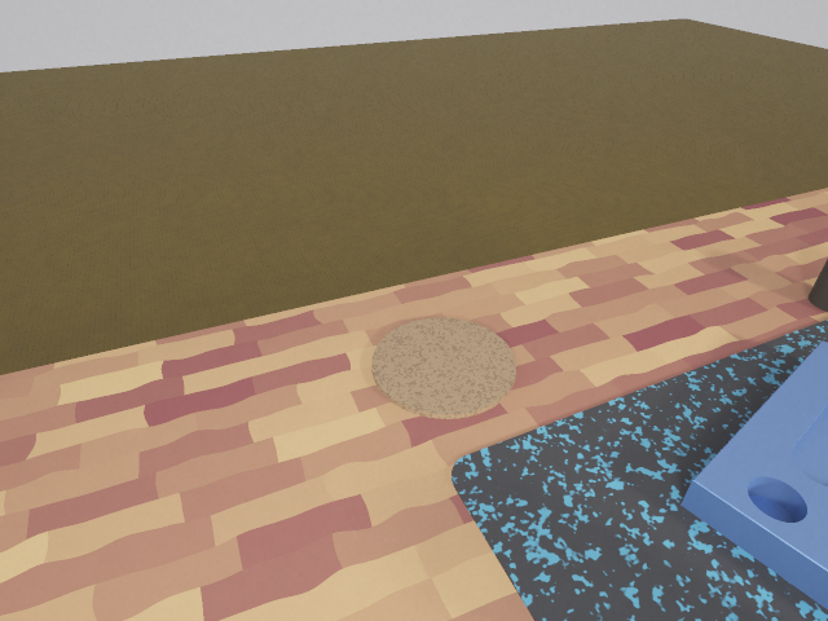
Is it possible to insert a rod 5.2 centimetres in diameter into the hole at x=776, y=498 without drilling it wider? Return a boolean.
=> false
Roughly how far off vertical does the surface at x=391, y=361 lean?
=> 90 degrees
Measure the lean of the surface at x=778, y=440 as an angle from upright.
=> 90 degrees
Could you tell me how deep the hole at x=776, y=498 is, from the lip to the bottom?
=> 1.5 centimetres
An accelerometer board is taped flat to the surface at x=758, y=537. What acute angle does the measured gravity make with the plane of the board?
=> 0 degrees
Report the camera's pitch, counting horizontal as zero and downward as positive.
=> 36 degrees
